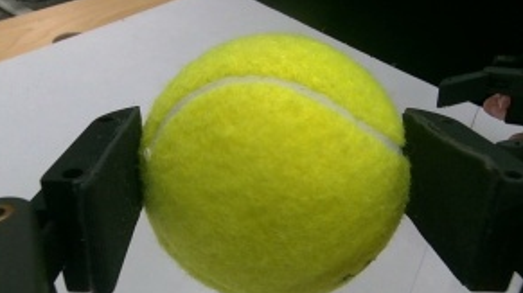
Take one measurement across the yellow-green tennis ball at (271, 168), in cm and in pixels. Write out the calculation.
Actual size ≈ 5.9 cm
Edge pixels: (141, 168), (408, 168)
Apparent size = 408 − 141 = 267 px
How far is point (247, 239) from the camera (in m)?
0.08
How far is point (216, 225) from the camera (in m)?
0.08
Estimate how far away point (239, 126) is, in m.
0.07
